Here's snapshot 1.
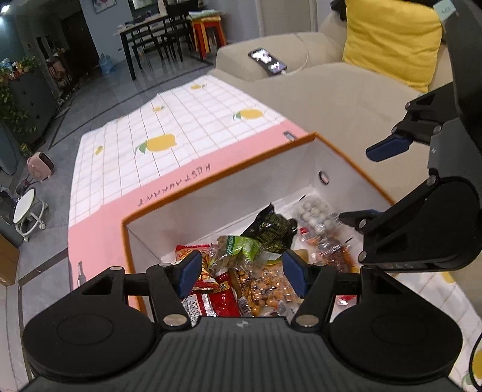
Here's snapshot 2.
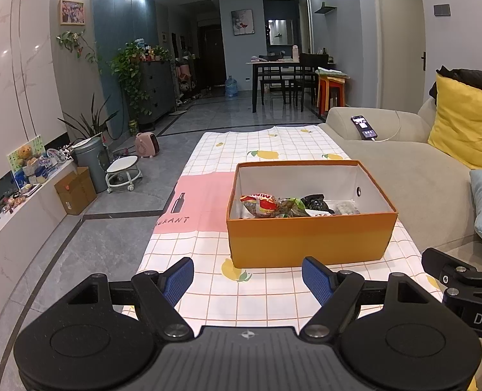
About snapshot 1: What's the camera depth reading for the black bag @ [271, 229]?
I'd estimate 31.2 cm.
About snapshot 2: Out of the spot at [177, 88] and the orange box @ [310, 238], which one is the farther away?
It's the spot at [177, 88].
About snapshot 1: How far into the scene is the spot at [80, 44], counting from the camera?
300.9 cm or so.
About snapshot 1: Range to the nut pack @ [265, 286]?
Roughly 26.7 cm.
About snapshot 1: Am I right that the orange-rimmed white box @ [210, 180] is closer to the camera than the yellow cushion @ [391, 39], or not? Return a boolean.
True
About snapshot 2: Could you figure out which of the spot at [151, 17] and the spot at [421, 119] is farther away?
It would be the spot at [151, 17].
